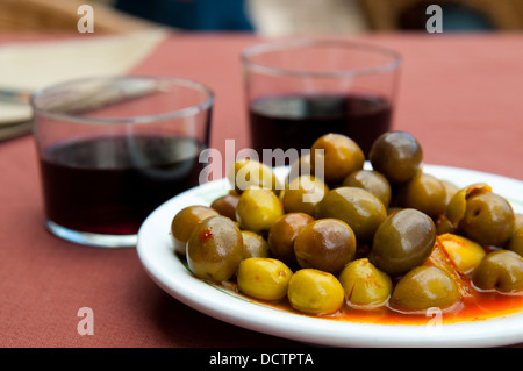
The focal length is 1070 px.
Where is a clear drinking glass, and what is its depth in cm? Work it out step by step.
Location: (117, 151)
Endpoints: (45, 214), (201, 84)
Apparent size = √((201 - 45)² + (214 - 84)²) = 203 px
Real size ≈ 9.1 cm
Distance = focal length × real size / apparent size = 1070 × 9.1 / 203 = 48.0 cm
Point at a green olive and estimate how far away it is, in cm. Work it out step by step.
Location: (353, 211)
Endpoints: (322, 199), (382, 221)
Apparent size = √((382 - 322)² + (221 - 199)²) = 64 px
Real size ≈ 2.5 cm
Distance = focal length × real size / apparent size = 1070 × 2.5 / 64 = 41.8 cm
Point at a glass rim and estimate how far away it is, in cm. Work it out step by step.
Location: (124, 119)
Endpoints: (31, 105), (213, 98)
Apparent size = √((213 - 31)² + (105 - 98)²) = 182 px
Real size ≈ 8.3 cm
Distance = focal length × real size / apparent size = 1070 × 8.3 / 182 = 48.8 cm
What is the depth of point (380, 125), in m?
0.56
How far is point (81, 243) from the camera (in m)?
0.47
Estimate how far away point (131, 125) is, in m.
0.47
